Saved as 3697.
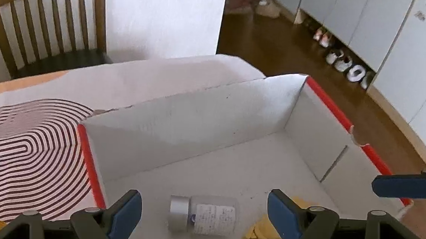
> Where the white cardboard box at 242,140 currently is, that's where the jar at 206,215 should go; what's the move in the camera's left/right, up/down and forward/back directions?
right by 5 cm, up by 7 cm, forward by 11 cm
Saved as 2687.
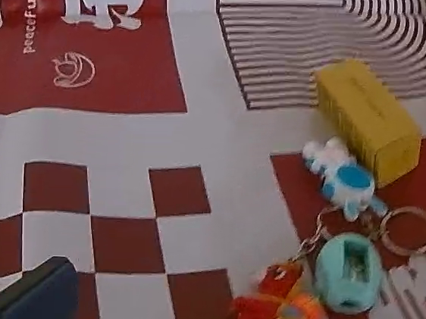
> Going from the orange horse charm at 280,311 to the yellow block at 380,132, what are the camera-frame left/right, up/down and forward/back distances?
right by 6 cm, up by 7 cm, forward by 7 cm
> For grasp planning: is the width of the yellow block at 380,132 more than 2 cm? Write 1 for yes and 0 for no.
1
